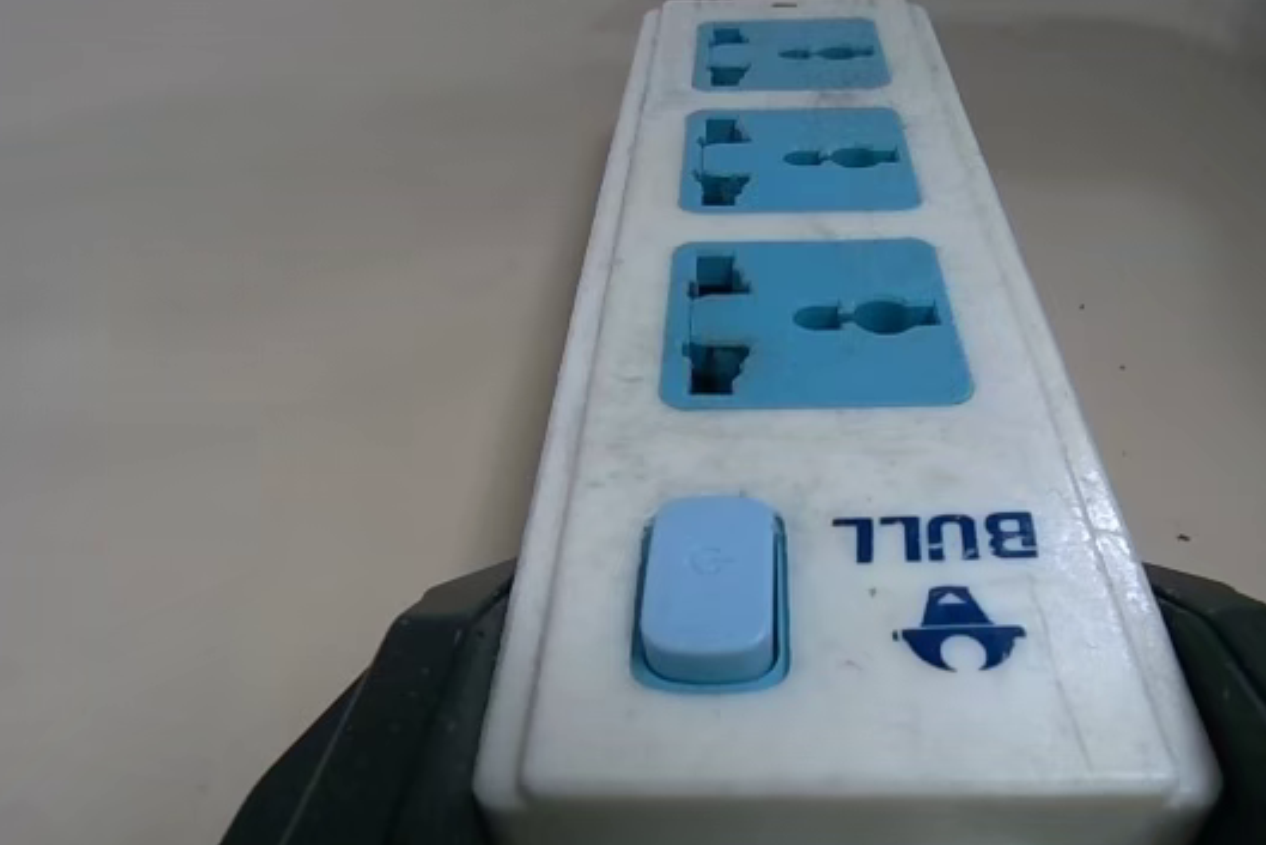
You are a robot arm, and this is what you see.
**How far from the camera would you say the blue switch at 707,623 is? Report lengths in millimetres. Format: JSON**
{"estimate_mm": 75}

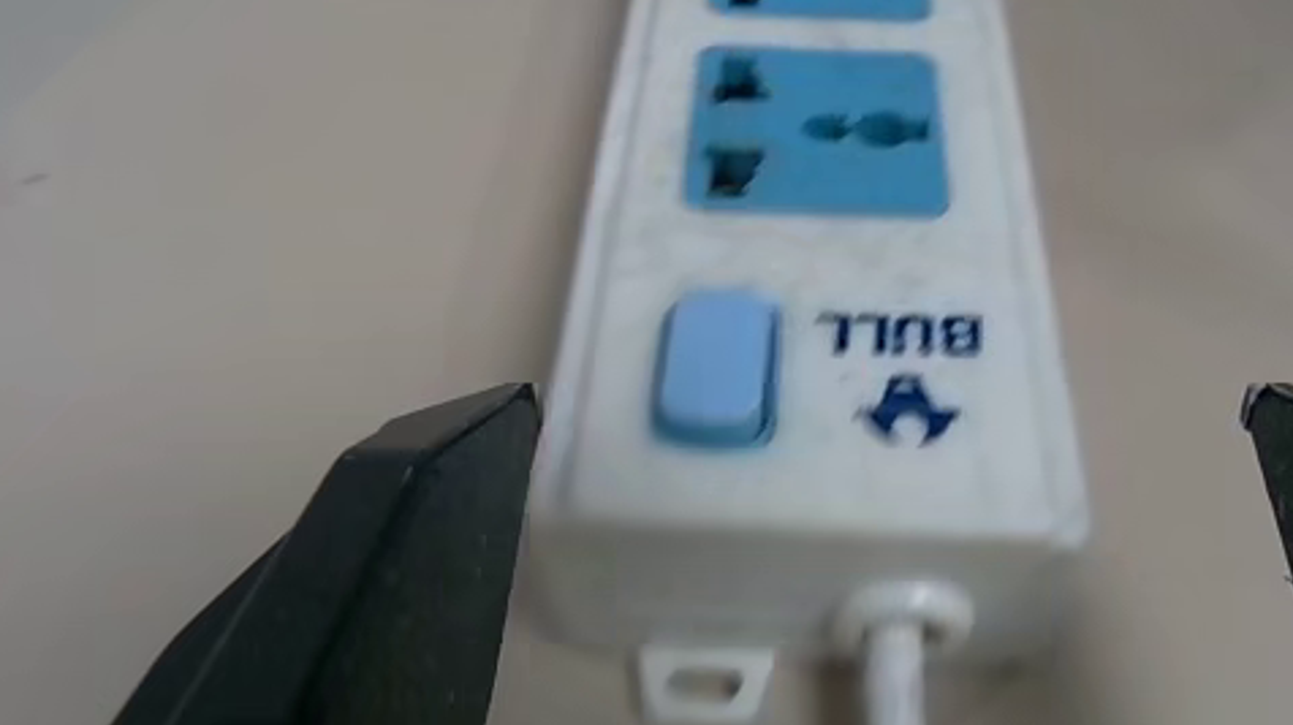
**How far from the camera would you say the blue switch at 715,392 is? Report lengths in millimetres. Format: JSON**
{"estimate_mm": 112}

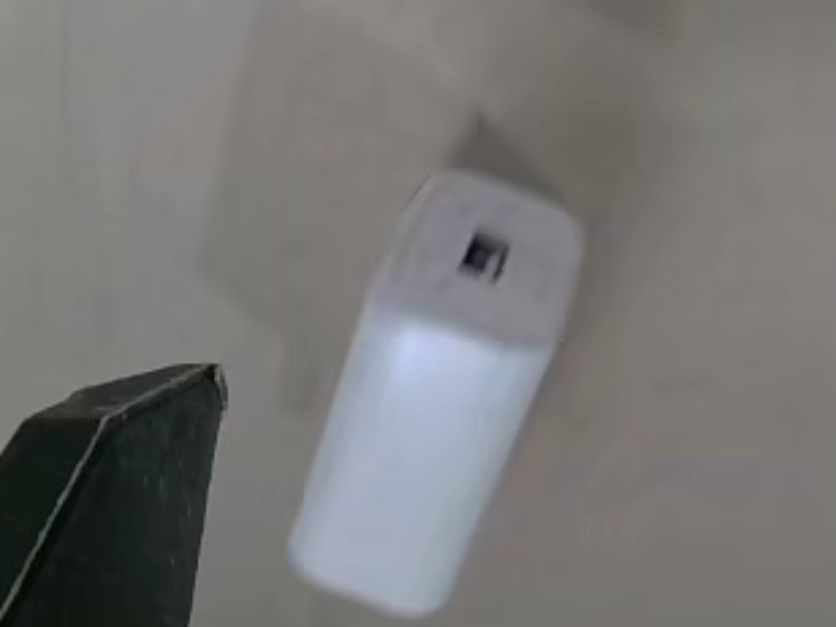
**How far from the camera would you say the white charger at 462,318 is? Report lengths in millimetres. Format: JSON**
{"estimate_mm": 127}

